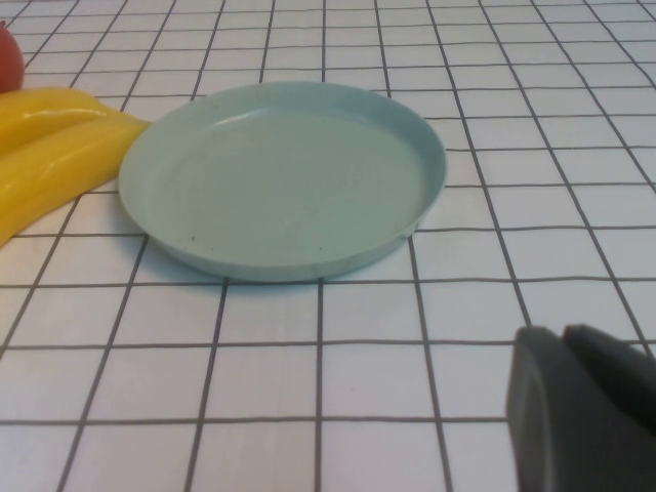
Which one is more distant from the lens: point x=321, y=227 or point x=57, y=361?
point x=321, y=227
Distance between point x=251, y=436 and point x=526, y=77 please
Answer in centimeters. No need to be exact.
37 centimetres
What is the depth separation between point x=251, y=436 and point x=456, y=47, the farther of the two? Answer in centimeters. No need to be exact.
28 centimetres
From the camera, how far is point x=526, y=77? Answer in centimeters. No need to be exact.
49 centimetres
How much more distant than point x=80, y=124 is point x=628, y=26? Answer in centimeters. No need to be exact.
17 centimetres
